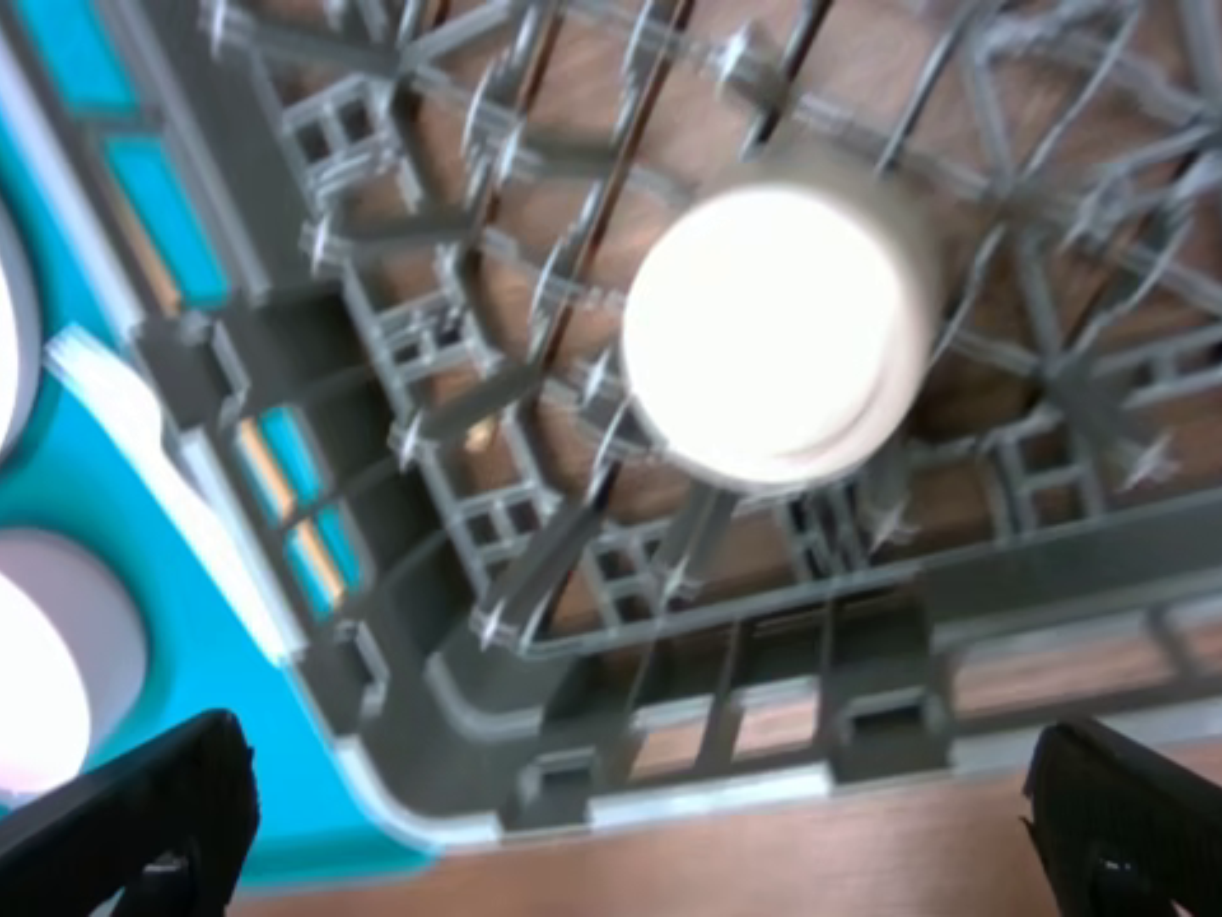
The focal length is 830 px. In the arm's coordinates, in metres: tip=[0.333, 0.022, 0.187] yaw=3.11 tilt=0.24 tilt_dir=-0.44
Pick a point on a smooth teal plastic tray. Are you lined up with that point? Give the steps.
Smooth teal plastic tray: at (64, 487)
Going straight down, the gripper lands at: (772, 382)
Gap right in the image: about -0.307 m
Gap up in the image: about -0.070 m
Image right, in the arm's axes = (cos(yaw), sin(yaw)) = (cos(3.11), sin(3.11)) = (-1.000, 0.032)
Image up, in the arm's axes = (-sin(yaw), cos(yaw)) = (-0.032, -1.000)
Move = gap right * image right + gap up * image up = -0.307 * (-1.000, 0.032) + (-0.070) * (-0.032, -1.000) = (0.309, 0.060) m
Target = tip + move = (0.333, 0.022) + (0.309, 0.060) = (0.642, 0.082) m
Distance to move = sqrt(0.309^2 + 0.060^2) = 0.315 m
Lined up (within 0.02 m)? 0.315 >= 0.02, so no
